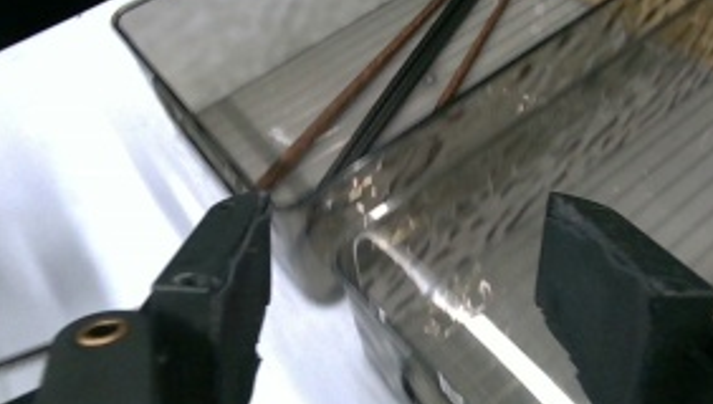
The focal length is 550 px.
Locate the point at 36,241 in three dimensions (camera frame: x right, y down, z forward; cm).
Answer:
(-16.5, 2.0, 28.0)

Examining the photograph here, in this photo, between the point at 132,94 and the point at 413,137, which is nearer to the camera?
the point at 413,137

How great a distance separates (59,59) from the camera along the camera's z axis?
369mm

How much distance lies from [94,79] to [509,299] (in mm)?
289

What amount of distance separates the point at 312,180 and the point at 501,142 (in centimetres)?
11.4

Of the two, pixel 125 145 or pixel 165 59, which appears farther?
pixel 125 145

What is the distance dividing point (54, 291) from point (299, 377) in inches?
5.15

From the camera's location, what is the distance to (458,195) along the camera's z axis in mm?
204

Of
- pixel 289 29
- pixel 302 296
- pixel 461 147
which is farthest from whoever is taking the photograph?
pixel 289 29

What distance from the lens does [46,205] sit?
0.293 metres

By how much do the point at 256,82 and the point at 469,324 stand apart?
19.2cm

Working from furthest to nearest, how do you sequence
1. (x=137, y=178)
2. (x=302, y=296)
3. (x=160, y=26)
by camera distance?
(x=137, y=178) > (x=160, y=26) > (x=302, y=296)

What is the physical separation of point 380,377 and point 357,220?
2.62 inches

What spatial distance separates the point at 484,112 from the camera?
0.676 feet

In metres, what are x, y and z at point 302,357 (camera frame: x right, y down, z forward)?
(-0.022, 0.064, 0.226)

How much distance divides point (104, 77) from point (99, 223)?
4.70 inches

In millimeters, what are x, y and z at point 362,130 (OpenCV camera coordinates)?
(3, -38, 288)

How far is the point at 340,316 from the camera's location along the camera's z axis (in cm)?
23.4

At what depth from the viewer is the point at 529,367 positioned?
0.211 meters

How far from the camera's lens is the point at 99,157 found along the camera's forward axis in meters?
0.309

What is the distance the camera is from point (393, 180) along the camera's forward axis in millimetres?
193

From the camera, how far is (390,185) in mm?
193

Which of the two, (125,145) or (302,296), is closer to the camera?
(302,296)
